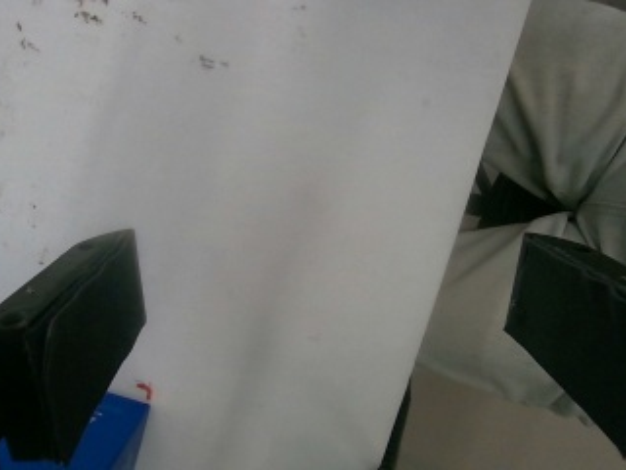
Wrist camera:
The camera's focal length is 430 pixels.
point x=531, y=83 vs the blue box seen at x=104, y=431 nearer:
blue box seen at x=104, y=431
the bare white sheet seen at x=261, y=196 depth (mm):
236
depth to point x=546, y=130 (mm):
395
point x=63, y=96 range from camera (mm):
223
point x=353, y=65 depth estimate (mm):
237
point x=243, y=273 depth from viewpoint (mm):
238
